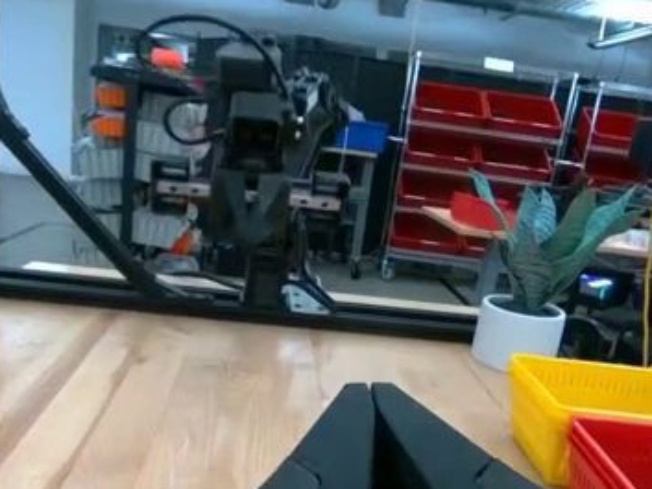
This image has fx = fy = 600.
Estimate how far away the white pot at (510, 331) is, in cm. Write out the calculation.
True size ≈ 9.3 cm
Opposite edges: (477, 327), (558, 345)
Apparent size = √((558 - 477)² + (345 - 327)²) = 83 px
Depth = focal length · true size / apparent size = 600 · 9.3 / 83 = 67.2 cm
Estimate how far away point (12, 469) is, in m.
0.40
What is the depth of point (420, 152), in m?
4.25
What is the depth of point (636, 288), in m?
3.52
